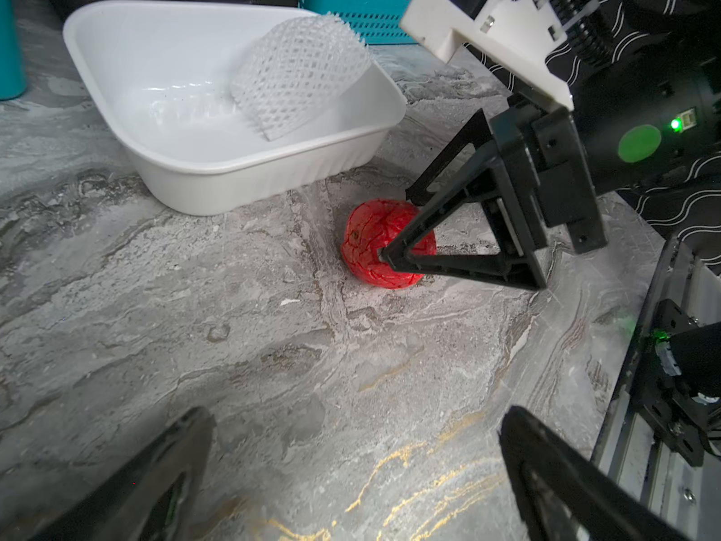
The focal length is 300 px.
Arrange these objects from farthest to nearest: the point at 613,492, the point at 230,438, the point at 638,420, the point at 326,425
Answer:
the point at 638,420 > the point at 326,425 > the point at 230,438 > the point at 613,492

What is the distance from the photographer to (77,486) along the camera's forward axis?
0.149m

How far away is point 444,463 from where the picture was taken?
21.7 centimetres

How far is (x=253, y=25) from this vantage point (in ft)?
0.892

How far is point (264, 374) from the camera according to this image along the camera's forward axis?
200 millimetres

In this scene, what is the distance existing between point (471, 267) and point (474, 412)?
13.0 centimetres

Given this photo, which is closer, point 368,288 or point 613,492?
point 613,492

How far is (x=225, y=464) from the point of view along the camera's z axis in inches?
6.80

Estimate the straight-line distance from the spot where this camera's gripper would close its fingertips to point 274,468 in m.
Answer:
0.114

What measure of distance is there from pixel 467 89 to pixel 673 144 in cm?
43.8

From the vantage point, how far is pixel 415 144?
37.8 cm

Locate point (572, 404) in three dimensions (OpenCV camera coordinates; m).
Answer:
(0.192, 0.113, 0.280)

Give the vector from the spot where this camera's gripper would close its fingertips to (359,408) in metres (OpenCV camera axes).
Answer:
(-0.001, 0.042, 0.115)

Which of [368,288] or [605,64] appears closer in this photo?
[605,64]

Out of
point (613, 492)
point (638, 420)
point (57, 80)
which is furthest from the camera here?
point (638, 420)

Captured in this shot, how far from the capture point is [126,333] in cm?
18.2

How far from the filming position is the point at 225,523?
0.162 m

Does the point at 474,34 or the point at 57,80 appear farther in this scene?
the point at 57,80

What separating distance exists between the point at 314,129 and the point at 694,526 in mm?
475

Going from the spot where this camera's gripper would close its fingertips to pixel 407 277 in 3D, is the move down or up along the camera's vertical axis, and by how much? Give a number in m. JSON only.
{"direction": "up", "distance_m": 0.041}

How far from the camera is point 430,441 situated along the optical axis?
0.720ft

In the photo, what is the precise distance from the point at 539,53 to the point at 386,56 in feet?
1.270

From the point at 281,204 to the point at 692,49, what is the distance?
25.8 centimetres

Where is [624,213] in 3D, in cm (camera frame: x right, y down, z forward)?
(43.8, -8.9, 49.9)

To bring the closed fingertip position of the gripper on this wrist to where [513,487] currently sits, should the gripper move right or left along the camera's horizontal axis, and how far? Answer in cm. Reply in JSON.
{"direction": "right", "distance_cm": 4.8}

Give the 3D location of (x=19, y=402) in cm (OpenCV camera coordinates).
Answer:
(-17.1, 6.2, 15.3)

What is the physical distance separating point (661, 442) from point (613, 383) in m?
0.057
